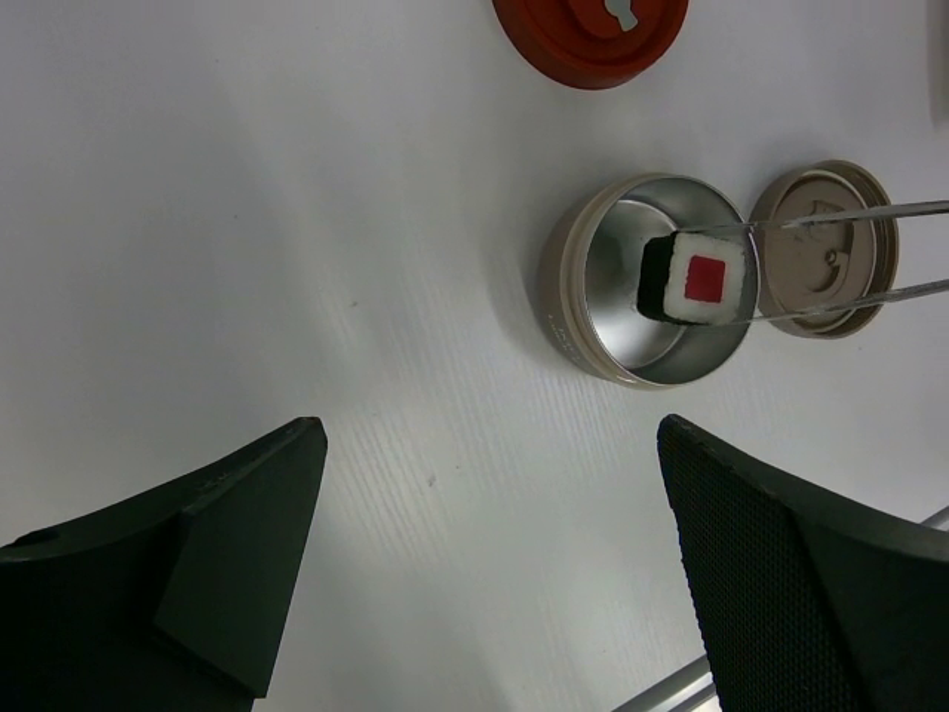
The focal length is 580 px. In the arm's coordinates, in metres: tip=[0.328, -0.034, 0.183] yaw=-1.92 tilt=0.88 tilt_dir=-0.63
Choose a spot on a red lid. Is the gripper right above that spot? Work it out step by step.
Red lid: pixel (584, 43)
Going straight down, the gripper lands at: (393, 382)
Offset right in the picture ≈ 0.104 m
Offset up in the picture ≈ 0.183 m
Picture right, in the arm's axes = (cos(yaw), sin(yaw)) = (cos(-1.92), sin(-1.92)) = (-0.342, -0.940)
Picture up, in the arm's axes = (-sin(yaw), cos(yaw)) = (0.940, -0.342)
Move = offset right × picture right + offset up × picture up = 0.104 × (-0.342, -0.940) + 0.183 × (0.940, -0.342) = (0.136, -0.160) m
Target = tip + move = (0.328, -0.034) + (0.136, -0.160) = (0.464, -0.194) m
Distance to move = √(0.136² + (-0.160)²) = 0.210 m
Lined up (within 0.02 m)? 0.210 ≥ 0.02, so no
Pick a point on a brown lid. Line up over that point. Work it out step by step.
Brown lid: pixel (819, 266)
Going straight down, the gripper lands at: (393, 382)
Offset right in the picture ≈ 0.288 m
Offset up in the picture ≈ 0.070 m
Picture right, in the arm's axes = (cos(yaw), sin(yaw)) = (cos(-1.92), sin(-1.92)) = (-0.342, -0.940)
Picture up, in the arm's axes = (-sin(yaw), cos(yaw)) = (0.940, -0.342)
Move = offset right × picture right + offset up × picture up = 0.288 × (-0.342, -0.940) + 0.070 × (0.940, -0.342) = (-0.033, -0.295) m
Target = tip + move = (0.328, -0.034) + (-0.033, -0.295) = (0.295, -0.329) m
Distance to move = √((-0.033)² + (-0.295)²) = 0.297 m
Already lined up (within 0.02 m)? 0.297 ≥ 0.02, so no
